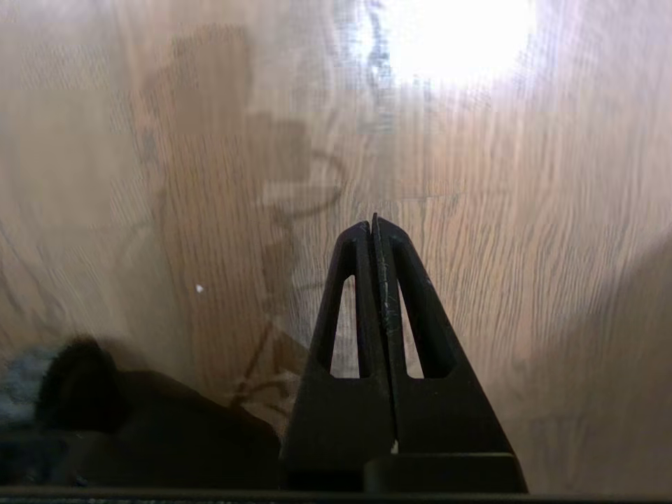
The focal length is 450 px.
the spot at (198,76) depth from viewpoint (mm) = 413
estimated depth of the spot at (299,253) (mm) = 485
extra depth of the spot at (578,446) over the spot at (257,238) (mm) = 141
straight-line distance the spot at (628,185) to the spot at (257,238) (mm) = 394
